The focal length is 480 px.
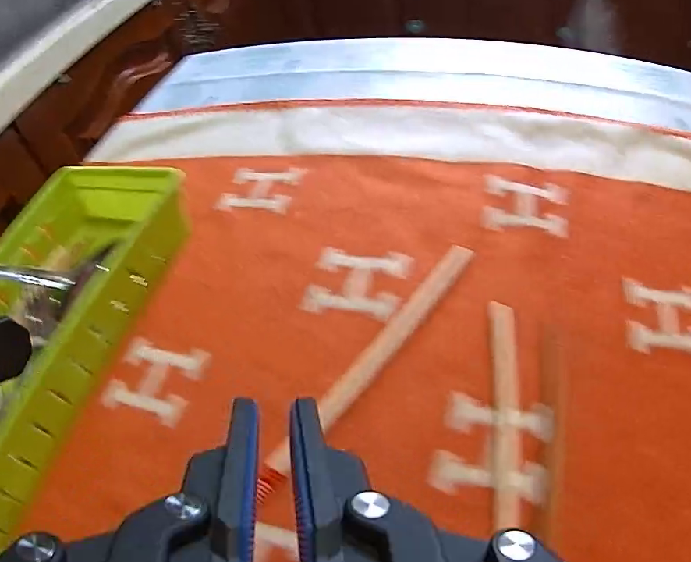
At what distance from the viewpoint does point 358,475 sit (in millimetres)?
94

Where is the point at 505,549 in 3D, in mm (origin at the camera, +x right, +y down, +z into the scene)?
(28, 44, 68)

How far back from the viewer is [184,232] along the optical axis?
0.292 metres

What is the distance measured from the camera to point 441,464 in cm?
19.0

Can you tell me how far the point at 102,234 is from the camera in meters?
0.315

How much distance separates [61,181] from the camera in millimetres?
301

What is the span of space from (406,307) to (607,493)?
0.135m

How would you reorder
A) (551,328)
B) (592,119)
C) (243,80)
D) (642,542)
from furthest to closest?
1. (243,80)
2. (592,119)
3. (551,328)
4. (642,542)

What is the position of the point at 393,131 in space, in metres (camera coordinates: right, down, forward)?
(0.037, -0.108, 0.337)

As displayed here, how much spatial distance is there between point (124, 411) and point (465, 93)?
34.1 cm

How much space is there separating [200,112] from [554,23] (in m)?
0.913

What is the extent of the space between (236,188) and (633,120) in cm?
31.8

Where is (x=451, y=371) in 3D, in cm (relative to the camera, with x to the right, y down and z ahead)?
(5.0, 4.2, 21.6)

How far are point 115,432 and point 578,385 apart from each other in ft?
0.752

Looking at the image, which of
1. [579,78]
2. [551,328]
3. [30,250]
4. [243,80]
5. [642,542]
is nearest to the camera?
[642,542]

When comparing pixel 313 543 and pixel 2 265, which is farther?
pixel 2 265

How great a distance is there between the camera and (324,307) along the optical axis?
249 millimetres

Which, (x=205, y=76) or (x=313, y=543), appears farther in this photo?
(x=205, y=76)

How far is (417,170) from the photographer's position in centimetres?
30.6

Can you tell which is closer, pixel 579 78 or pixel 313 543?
pixel 313 543

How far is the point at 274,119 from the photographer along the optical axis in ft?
1.218

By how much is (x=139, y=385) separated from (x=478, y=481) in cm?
17.5

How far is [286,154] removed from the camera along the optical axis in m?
0.338
